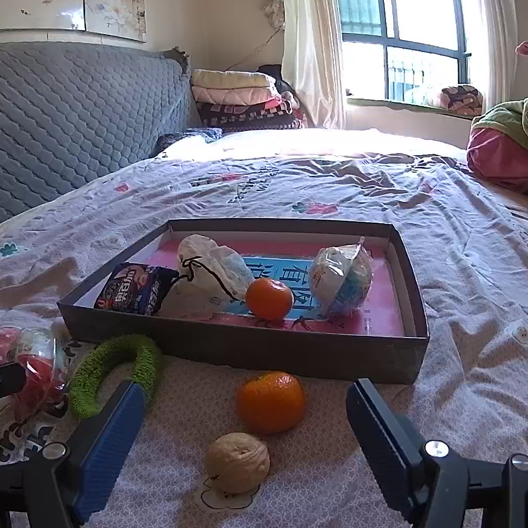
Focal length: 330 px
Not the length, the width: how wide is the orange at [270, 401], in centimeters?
3.9 cm
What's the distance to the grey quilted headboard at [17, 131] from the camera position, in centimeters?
64.1 cm
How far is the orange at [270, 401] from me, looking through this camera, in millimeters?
170 mm
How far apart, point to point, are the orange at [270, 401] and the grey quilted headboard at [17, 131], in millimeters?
952 mm
